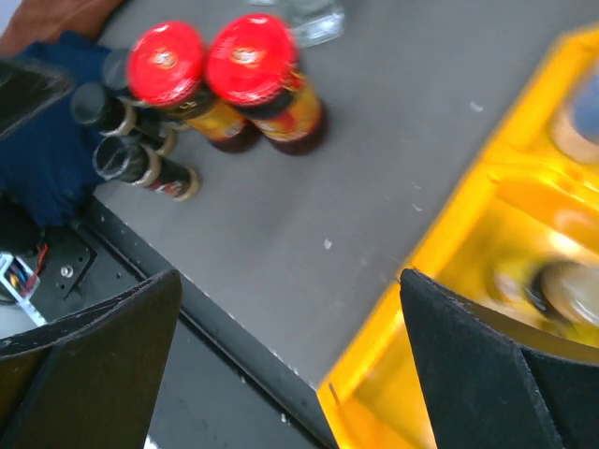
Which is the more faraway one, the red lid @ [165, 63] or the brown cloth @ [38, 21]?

the brown cloth

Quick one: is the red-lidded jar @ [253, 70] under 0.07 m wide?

yep

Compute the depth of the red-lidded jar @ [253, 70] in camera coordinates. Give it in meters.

0.249 m

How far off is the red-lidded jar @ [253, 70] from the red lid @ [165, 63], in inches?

2.9 in

